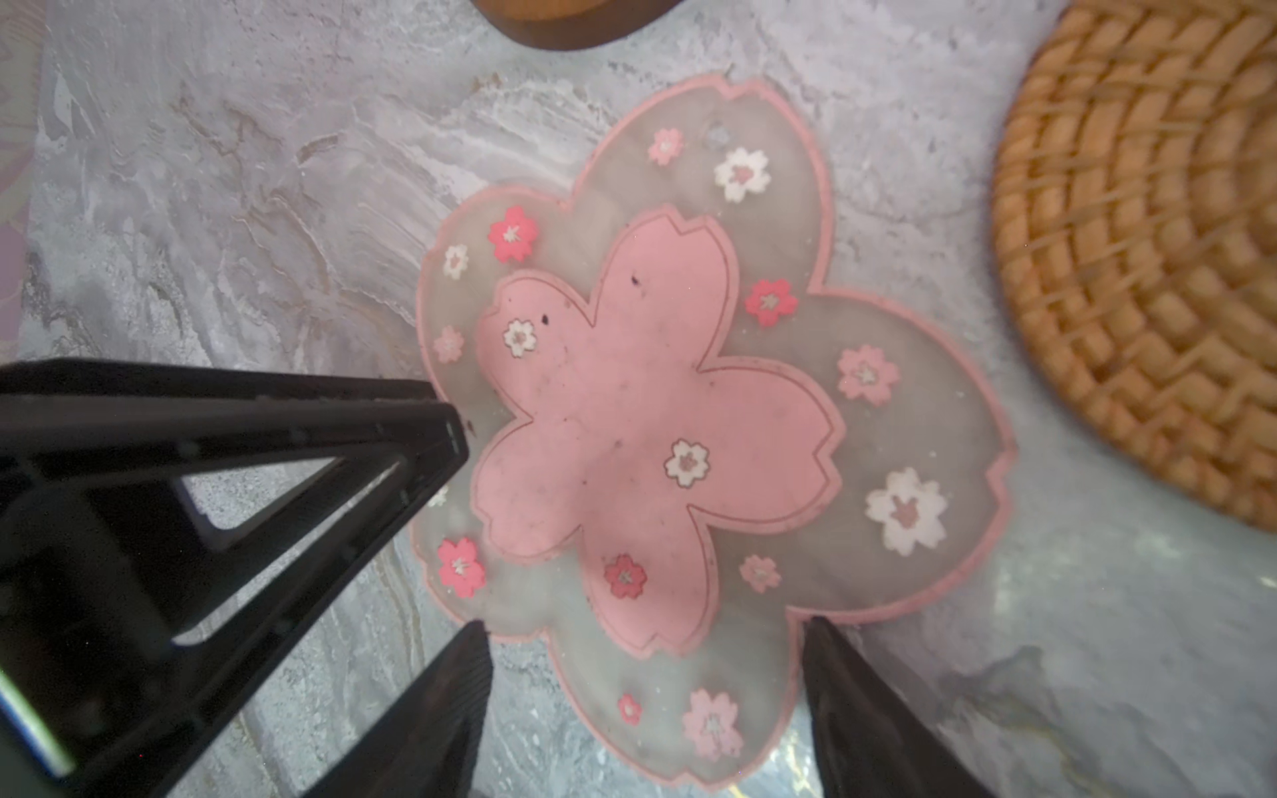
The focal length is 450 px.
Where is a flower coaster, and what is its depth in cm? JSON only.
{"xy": [742, 444], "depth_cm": 10.3}
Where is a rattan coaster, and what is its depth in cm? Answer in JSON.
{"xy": [1137, 159], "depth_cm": 7.3}
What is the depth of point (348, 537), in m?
0.094
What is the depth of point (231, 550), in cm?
11.6
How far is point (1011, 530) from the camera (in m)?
0.083
